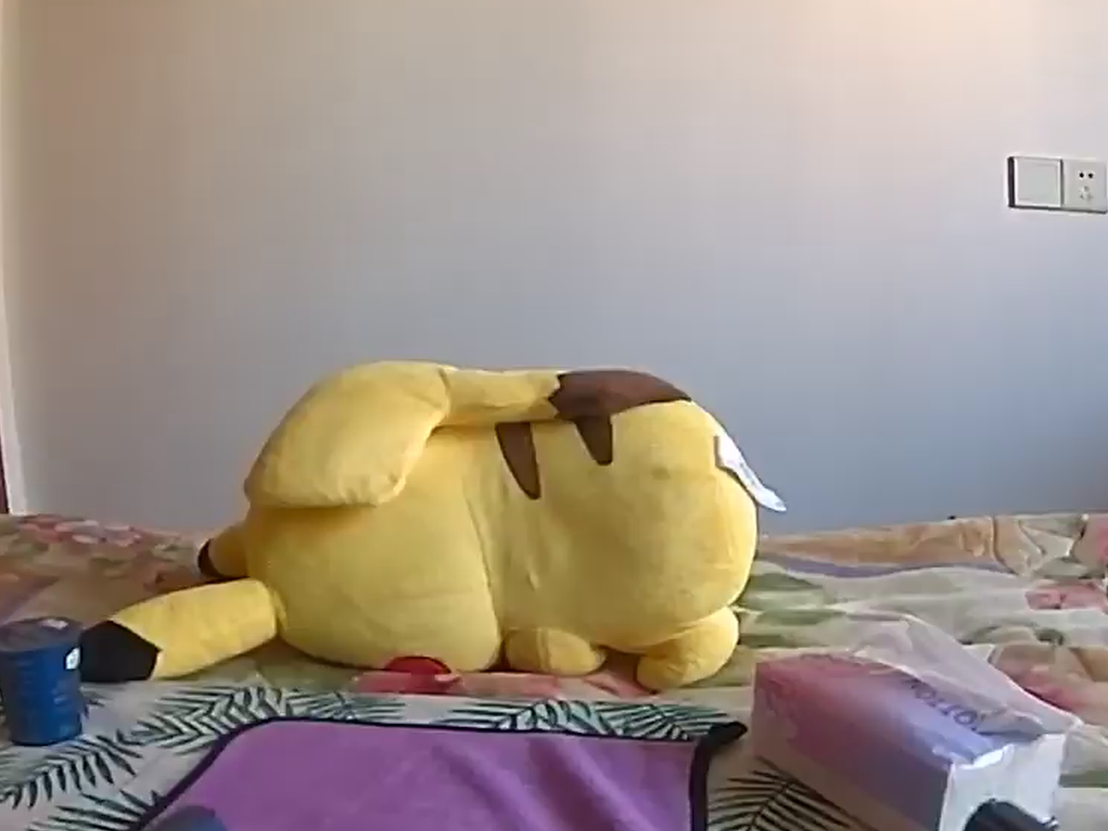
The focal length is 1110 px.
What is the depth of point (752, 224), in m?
1.657
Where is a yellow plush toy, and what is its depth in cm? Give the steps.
Pixel: (541, 523)
Edge pixels: (428, 655), (432, 365)
Size in pixels = √((432 - 428)² + (655 - 365)²) = 290 px
Actual size ≈ 20.9 cm
Distance from the camera = focal length · actual size / size in pixels = 1110 · 20.9 / 290 = 80.0 cm
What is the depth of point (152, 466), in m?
1.891
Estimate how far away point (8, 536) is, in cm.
99.7
